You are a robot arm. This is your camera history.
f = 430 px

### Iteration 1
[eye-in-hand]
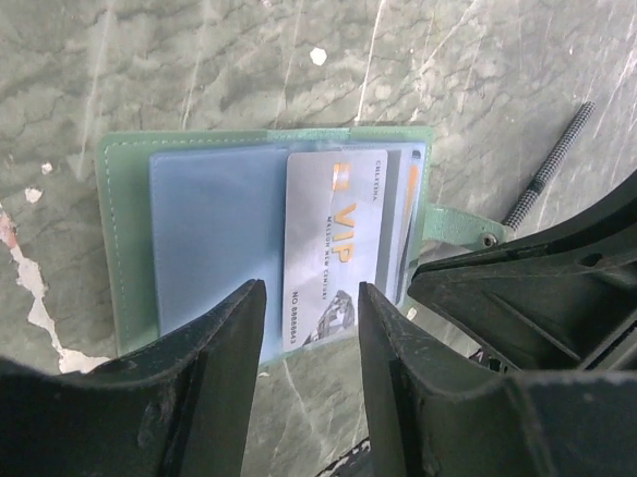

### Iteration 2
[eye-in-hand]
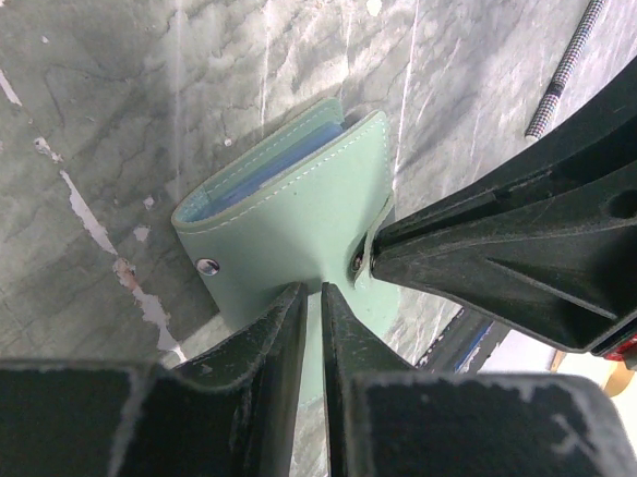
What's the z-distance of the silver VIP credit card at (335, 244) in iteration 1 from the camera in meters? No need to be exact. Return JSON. {"value_m": 0.19}
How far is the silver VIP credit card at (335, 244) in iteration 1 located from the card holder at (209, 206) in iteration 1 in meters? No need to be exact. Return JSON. {"value_m": 0.06}
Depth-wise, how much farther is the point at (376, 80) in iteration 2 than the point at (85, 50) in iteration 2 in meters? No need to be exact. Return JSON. {"value_m": 0.07}
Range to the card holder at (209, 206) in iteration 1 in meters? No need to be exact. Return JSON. {"value_m": 0.15}
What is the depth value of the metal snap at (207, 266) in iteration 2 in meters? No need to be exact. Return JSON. {"value_m": 0.12}
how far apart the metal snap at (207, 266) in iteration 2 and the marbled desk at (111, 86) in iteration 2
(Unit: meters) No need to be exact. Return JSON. {"value_m": 0.05}
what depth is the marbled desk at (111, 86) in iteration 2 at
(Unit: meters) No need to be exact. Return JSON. {"value_m": 0.10}
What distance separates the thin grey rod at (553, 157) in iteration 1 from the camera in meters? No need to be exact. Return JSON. {"value_m": 0.31}
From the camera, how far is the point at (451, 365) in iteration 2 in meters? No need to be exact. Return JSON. {"value_m": 0.34}
